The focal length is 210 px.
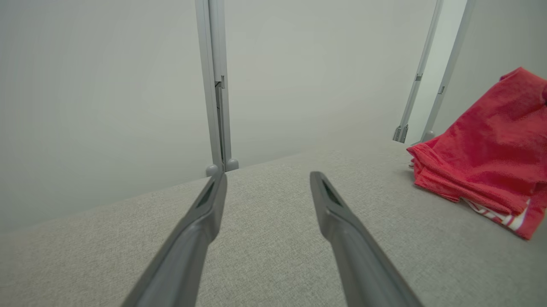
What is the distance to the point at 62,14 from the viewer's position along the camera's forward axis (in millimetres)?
371

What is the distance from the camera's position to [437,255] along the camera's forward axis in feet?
0.76

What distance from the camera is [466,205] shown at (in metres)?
0.33

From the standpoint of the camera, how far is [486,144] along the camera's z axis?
29.6 cm

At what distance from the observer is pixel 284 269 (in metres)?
0.20

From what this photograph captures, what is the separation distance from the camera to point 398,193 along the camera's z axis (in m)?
0.34

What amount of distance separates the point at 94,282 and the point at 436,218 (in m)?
0.41

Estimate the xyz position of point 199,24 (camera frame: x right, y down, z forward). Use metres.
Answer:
(-0.187, -0.345, 0.507)

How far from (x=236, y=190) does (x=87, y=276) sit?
193mm

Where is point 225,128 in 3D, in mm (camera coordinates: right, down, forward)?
(-154, -108, 655)

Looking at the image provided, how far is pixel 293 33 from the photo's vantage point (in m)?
0.64

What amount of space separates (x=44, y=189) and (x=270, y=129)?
2.052 feet

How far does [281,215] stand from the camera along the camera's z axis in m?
0.27

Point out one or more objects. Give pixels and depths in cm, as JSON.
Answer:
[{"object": "garment", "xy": [487, 157], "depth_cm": 29.6}]

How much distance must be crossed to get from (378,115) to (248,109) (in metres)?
0.70

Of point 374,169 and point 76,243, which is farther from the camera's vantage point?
point 374,169

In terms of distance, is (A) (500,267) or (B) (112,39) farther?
(B) (112,39)

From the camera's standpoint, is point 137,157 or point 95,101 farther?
point 137,157
